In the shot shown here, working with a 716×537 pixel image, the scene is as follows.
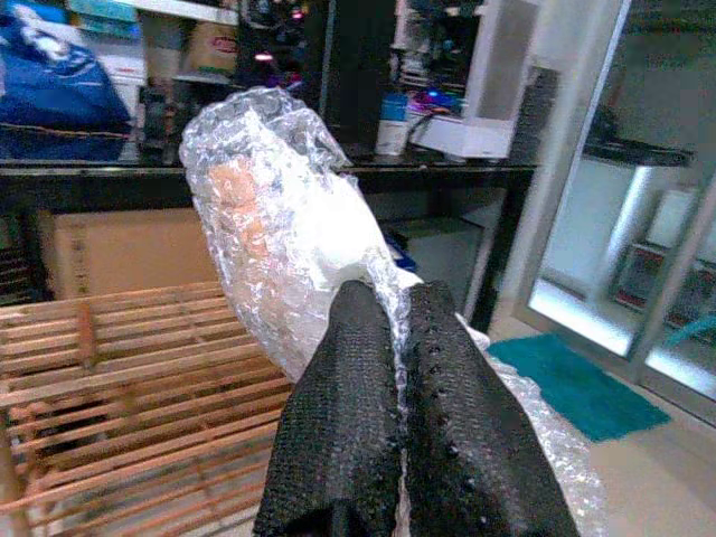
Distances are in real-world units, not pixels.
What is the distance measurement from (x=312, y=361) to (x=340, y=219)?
4.3cm

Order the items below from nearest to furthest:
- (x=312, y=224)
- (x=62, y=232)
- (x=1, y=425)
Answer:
(x=312, y=224)
(x=1, y=425)
(x=62, y=232)

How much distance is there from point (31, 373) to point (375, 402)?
2.506ft

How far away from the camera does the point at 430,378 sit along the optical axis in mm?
65

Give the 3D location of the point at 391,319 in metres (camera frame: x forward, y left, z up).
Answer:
(0.080, -0.006, -0.009)

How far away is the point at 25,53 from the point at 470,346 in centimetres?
127.7

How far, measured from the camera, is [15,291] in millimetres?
821

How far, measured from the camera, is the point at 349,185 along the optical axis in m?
0.11

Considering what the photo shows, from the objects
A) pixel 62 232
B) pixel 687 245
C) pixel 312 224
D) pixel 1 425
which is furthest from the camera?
pixel 687 245

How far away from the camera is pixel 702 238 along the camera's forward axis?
1.33 m

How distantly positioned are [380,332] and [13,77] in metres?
1.19

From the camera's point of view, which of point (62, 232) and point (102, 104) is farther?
point (102, 104)

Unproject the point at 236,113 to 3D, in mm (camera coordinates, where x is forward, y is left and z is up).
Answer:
(124, 33, 42)

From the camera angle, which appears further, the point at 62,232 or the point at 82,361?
the point at 62,232

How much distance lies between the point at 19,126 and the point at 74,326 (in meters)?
0.51

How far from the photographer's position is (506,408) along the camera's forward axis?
6.2 cm

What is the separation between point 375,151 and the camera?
1085mm

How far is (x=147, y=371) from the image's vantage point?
0.66 m

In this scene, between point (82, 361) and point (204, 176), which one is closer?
point (204, 176)

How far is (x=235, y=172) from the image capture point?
0.380 ft

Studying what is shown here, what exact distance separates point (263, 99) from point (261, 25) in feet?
3.84

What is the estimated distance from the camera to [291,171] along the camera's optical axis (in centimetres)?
11.3

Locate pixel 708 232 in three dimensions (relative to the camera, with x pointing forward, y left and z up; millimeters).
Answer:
(1330, -1044, 100)
